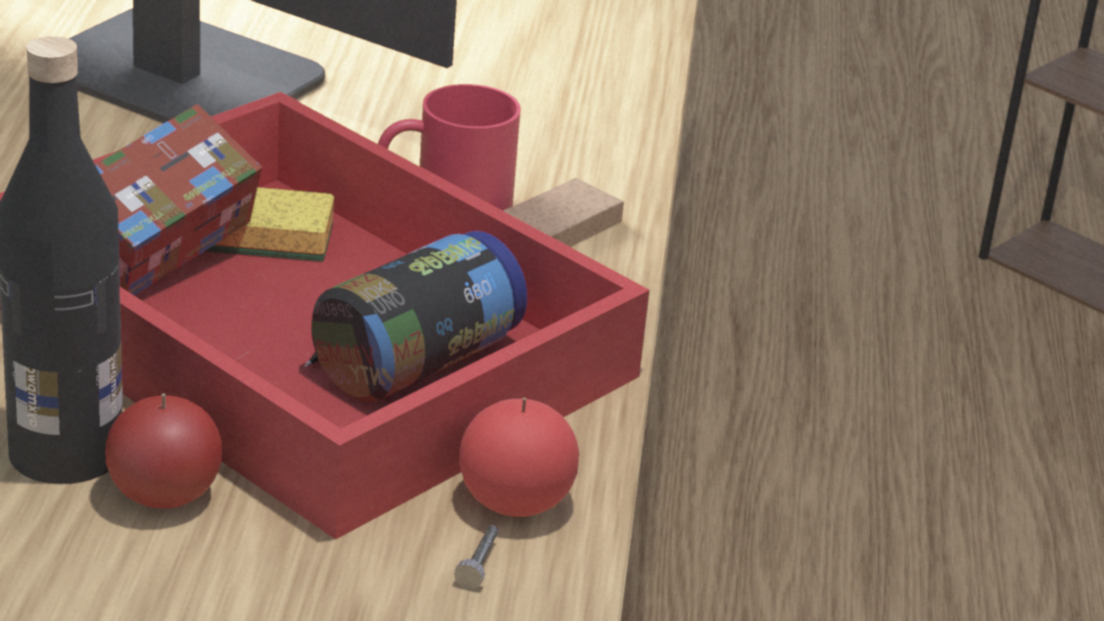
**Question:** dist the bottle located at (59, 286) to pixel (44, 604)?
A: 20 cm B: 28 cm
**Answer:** A

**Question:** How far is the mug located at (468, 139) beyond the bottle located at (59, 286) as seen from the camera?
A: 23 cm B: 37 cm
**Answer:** B

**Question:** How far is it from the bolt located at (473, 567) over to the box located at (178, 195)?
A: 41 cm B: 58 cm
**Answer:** A

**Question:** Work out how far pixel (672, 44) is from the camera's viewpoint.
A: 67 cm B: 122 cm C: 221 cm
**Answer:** C

